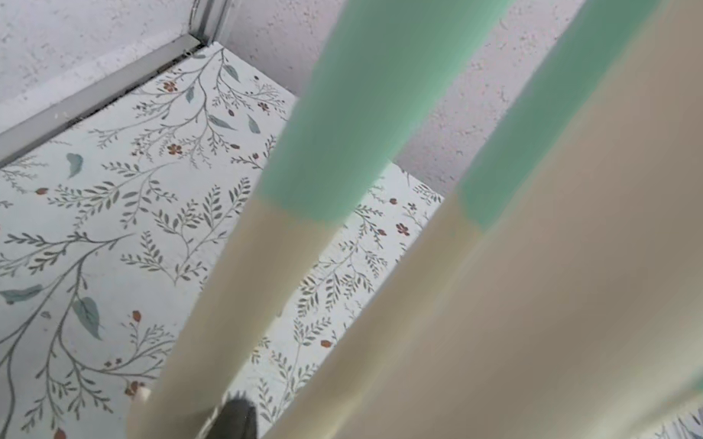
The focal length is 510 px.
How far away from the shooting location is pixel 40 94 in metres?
0.43

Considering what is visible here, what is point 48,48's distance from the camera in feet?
1.34

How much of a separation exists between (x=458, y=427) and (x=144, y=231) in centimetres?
40.6

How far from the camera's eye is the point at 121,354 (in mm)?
352

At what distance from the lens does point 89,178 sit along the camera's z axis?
42.0 cm

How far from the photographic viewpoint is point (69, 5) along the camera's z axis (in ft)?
1.31

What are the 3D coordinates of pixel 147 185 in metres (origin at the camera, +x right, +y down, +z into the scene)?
(-0.176, -0.030, 0.443)

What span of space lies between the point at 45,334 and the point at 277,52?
0.45 metres

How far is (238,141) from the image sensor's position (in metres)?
0.53

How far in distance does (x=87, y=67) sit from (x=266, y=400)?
32.8 cm

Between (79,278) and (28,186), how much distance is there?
8.7 cm

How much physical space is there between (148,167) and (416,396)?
1.473 ft

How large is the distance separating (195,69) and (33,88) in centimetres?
17.8

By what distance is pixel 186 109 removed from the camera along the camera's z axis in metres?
0.52

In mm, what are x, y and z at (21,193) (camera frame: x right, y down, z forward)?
(-248, -20, 386)

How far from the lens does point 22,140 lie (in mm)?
421

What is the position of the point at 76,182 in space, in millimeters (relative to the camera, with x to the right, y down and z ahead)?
(-221, -30, 413)

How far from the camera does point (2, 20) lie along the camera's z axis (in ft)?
1.15
